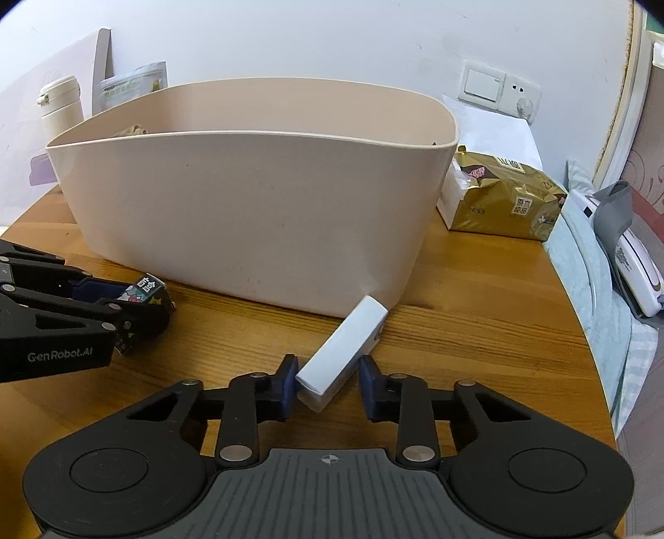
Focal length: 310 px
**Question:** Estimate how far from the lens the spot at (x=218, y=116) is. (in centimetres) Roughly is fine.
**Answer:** Somewhere near 29 centimetres.

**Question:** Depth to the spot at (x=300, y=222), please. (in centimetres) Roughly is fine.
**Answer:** Estimated at 13 centimetres.

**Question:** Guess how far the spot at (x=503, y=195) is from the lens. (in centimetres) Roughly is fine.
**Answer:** Roughly 24 centimetres from the viewpoint.

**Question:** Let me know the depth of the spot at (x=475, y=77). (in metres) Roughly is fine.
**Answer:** It's 0.43 metres away.

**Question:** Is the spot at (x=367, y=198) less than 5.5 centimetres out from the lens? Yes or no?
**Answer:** no

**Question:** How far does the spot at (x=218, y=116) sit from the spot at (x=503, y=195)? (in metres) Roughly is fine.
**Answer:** About 0.31 metres, straight-line.

